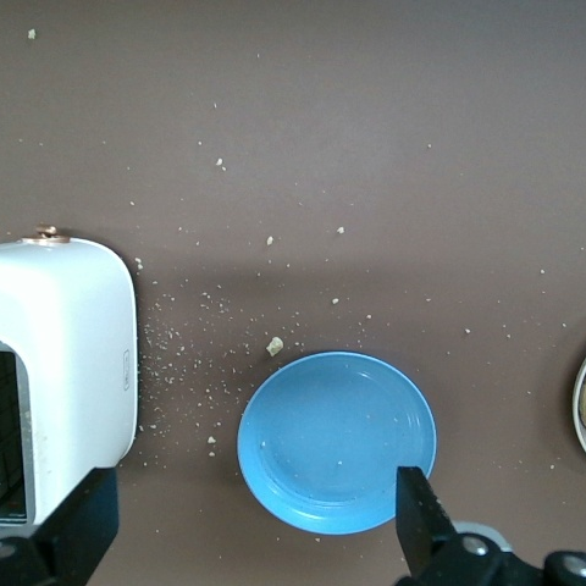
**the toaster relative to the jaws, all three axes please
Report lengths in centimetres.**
left: 15.7 cm; up: 3.8 cm; forward: 14.5 cm

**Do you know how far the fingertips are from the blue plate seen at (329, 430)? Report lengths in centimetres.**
~33.7 cm

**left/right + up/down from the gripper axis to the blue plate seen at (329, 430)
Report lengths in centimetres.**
right: 5.1 cm; down: 10.2 cm

